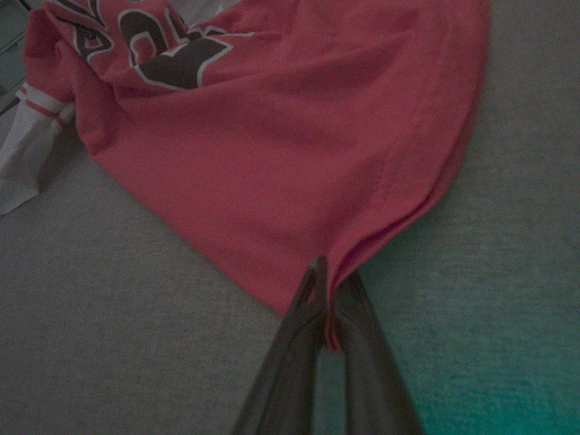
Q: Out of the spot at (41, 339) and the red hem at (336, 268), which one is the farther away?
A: spot at (41, 339)
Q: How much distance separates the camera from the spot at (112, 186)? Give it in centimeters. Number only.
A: 17.7
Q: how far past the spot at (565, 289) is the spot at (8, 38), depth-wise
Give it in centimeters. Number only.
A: 169.2
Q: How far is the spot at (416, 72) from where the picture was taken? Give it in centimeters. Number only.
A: 11.7
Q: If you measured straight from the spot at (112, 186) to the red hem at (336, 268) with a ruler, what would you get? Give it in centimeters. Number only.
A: 14.7
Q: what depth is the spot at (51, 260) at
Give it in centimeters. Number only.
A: 16.6
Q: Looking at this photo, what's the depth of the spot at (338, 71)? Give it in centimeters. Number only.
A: 13.1
